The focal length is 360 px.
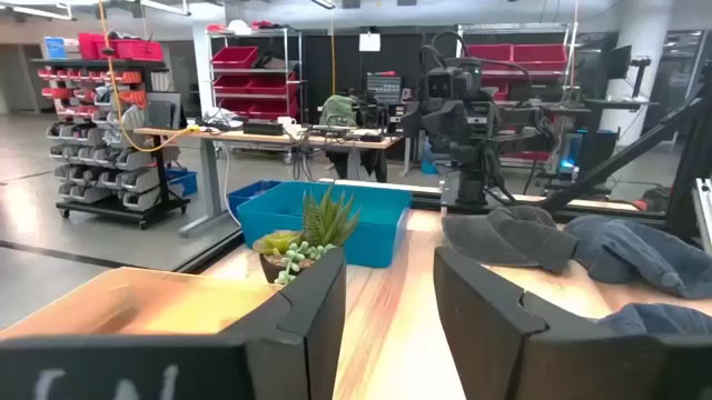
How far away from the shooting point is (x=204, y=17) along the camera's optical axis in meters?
4.821

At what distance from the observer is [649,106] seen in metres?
3.529

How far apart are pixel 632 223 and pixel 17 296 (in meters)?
2.676

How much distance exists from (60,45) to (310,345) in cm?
350.2

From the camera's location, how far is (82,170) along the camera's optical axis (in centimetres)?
287.7

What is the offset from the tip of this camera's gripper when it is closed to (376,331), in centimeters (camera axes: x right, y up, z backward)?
(0.9, -11.9, -27.9)

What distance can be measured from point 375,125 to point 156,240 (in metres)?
1.842

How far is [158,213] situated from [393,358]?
3.120m

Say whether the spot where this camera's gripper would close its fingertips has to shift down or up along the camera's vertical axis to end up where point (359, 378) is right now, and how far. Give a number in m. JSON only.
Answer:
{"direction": "down", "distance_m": 0.140}

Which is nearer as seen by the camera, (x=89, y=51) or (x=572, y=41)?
(x=89, y=51)

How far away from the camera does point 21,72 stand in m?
4.608

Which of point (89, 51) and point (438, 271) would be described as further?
point (89, 51)

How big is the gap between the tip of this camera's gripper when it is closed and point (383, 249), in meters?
0.401

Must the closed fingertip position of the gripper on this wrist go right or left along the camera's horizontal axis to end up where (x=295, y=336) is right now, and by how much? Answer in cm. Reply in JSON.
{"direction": "left", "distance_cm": 2.1}

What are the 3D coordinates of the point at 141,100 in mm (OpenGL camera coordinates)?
(-1555, 738, -2558)

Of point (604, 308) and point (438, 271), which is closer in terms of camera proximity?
point (438, 271)

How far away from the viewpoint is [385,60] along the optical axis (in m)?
4.410

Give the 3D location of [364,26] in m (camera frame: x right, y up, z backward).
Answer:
(0.067, 2.179, -4.400)

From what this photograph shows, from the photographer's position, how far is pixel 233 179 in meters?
3.687

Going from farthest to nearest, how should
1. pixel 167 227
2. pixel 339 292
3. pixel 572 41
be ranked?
1. pixel 572 41
2. pixel 167 227
3. pixel 339 292

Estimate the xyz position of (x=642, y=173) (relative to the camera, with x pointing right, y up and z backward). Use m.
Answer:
(2.836, 0.297, -3.563)

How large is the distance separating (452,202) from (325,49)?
4.319 meters

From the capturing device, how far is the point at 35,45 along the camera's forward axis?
15.065 feet

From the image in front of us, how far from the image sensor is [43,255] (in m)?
2.366

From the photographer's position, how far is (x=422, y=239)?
625 mm

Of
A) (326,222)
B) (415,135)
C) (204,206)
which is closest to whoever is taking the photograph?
(326,222)

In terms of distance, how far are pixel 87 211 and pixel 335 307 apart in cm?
360.2
